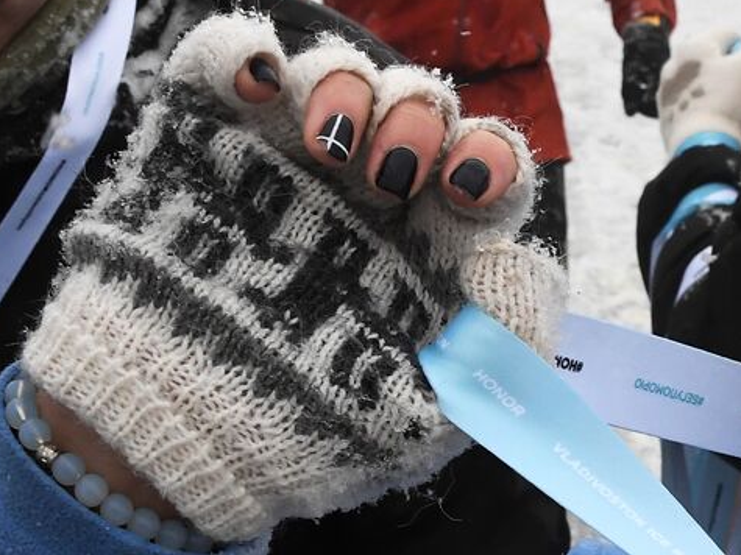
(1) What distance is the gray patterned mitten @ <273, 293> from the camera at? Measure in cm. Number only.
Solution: 84.1
